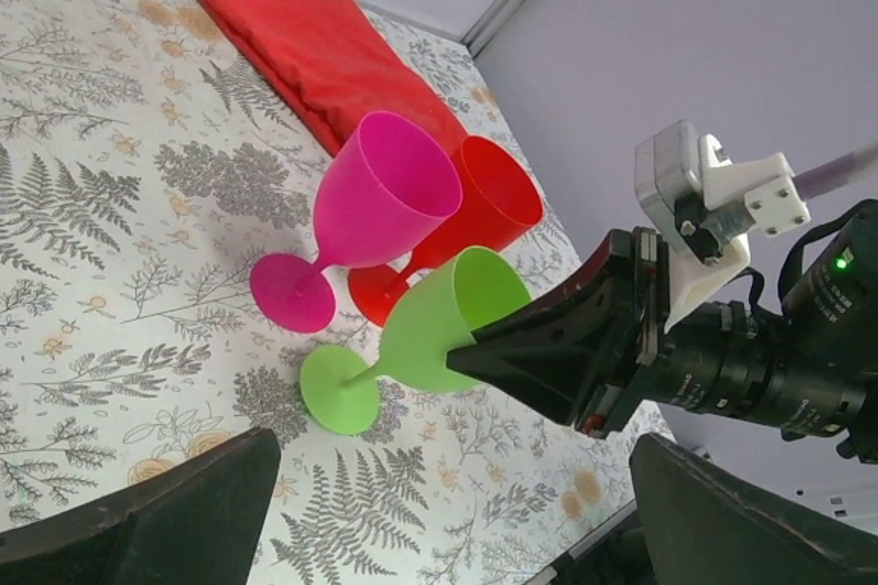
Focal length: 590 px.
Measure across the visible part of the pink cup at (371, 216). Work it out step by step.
Real size ≈ 18.4 cm
Opposite edges: (289, 329), (430, 136)
Apparent size = √((430 − 289)² + (329 − 136)²) = 239 px
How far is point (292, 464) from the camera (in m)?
0.419
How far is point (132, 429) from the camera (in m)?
0.359
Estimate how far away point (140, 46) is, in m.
0.492
